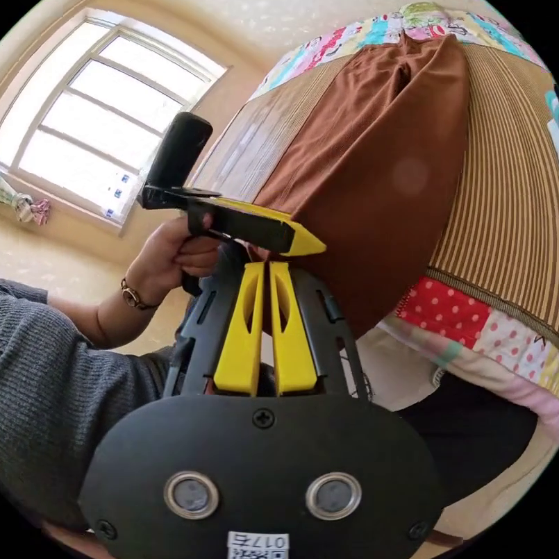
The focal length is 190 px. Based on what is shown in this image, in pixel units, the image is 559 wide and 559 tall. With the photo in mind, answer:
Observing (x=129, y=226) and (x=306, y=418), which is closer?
(x=306, y=418)

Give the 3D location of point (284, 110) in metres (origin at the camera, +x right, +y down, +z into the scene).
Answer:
(0.031, -0.636, 0.568)

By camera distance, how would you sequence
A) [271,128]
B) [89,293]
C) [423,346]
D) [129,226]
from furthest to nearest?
[129,226], [89,293], [271,128], [423,346]

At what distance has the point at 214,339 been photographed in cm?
7.2

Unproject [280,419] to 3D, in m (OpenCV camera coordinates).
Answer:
(0.001, 0.038, 0.046)

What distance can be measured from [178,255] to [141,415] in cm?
17.2

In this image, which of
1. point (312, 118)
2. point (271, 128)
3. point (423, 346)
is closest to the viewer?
point (423, 346)

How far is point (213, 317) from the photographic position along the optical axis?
81mm

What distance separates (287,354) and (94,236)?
1941mm

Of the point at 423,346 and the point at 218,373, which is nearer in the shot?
the point at 218,373

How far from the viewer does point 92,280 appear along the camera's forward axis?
992mm

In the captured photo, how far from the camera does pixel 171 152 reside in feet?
0.483

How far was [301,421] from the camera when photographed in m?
0.046

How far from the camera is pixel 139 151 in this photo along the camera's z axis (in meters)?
1.153

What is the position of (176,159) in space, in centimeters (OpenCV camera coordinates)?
(-10.3, -12.0, 15.5)

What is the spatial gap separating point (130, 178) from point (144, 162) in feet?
0.596

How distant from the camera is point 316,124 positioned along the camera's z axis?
406 millimetres

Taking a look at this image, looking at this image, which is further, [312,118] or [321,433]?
[312,118]

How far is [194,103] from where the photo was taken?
44.62 inches

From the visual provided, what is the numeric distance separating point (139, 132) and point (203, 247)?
1.862m

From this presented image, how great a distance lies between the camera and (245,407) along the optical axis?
48 millimetres

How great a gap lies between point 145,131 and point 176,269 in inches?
72.40

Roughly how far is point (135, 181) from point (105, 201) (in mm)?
317
